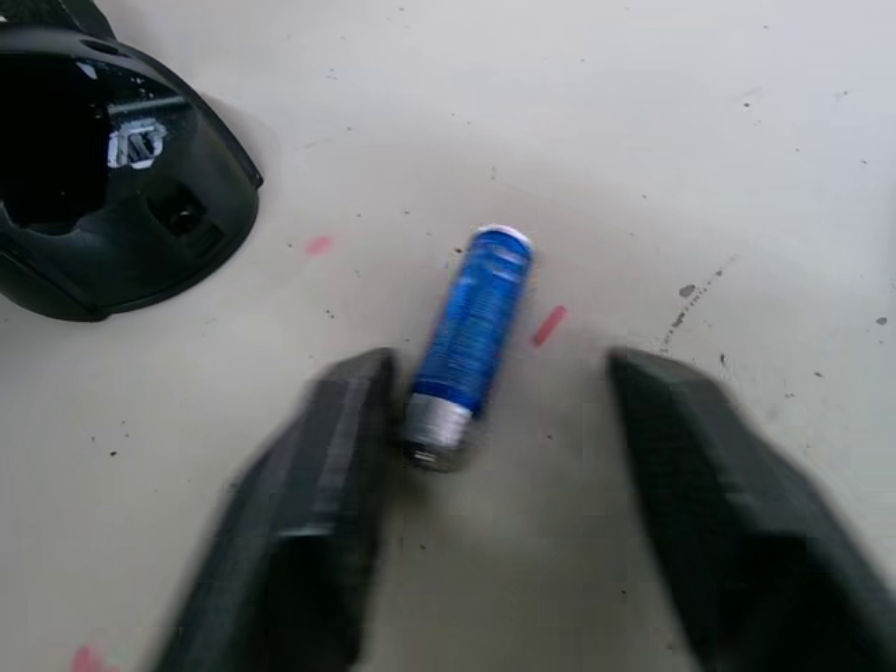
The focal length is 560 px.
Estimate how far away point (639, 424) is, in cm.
8.2
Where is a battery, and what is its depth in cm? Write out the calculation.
Pixel: (469, 338)
Edge pixels: (431, 335), (500, 359)
Size in pixels = √((500 - 431)² + (359 - 335)²) = 73 px
Real size ≈ 1.3 cm
Depth = focal length · real size / size in pixels = 560 · 1.3 / 73 = 10.0 cm
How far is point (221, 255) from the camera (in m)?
0.12
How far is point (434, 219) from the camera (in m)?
0.13
